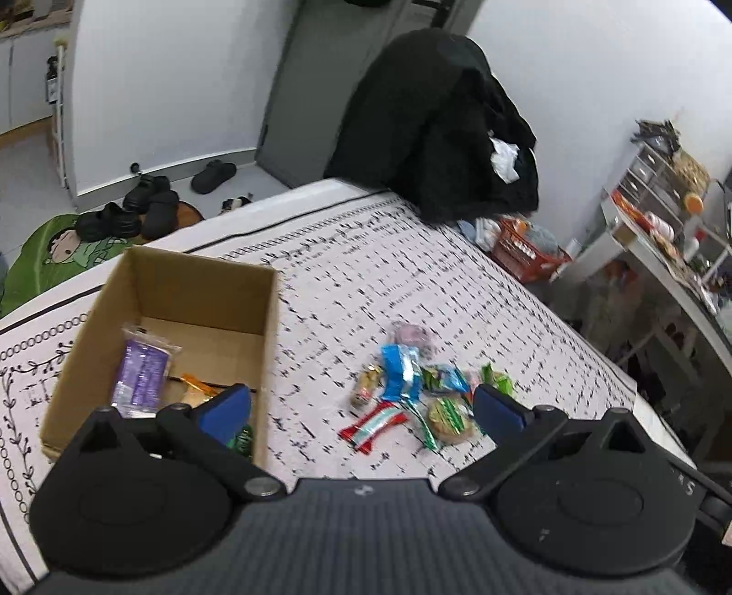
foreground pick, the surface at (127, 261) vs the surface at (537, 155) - The surface at (127, 261)
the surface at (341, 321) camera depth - 16.2 inches
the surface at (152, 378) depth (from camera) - 10.0 inches
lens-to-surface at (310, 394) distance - 13.1 inches
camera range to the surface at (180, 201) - 46.7 inches
